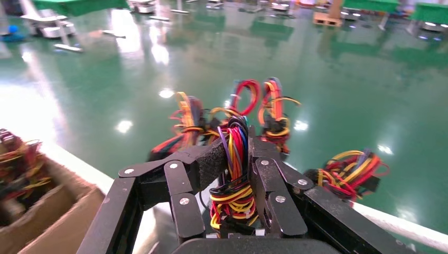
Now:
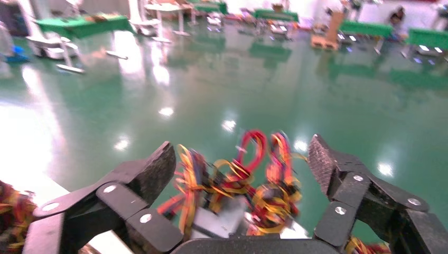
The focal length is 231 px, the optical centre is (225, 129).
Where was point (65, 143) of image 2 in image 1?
[67, 120]
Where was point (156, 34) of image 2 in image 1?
[154, 12]
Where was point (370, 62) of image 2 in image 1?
[374, 40]
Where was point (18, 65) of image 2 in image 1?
[15, 44]
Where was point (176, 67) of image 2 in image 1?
[175, 46]
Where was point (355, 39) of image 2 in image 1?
[359, 15]
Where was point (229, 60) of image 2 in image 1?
[229, 39]
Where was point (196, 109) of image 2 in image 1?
[196, 88]
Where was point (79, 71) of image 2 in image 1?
[76, 50]
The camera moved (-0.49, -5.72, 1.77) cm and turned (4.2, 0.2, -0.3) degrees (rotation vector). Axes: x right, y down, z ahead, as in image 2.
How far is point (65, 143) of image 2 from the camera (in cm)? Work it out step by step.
Match in image 1: (67, 120)
Lens distortion: small
With the camera's turn undone = (67, 120) rotated by (-4.2, -0.2, 0.3) degrees = (66, 136)
Shift in y = 136 − 143 = -7 px, too small to triangulate
Depth ≈ 203.7 cm
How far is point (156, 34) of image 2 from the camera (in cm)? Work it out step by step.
Match in image 1: (154, 12)
Lens distortion: small
With the camera's turn undone = (154, 12) rotated by (-4.2, -0.2, 0.3) degrees = (156, 32)
Shift in y = 32 − 34 = -2 px, too small to triangulate
Depth ≈ 518.5 cm
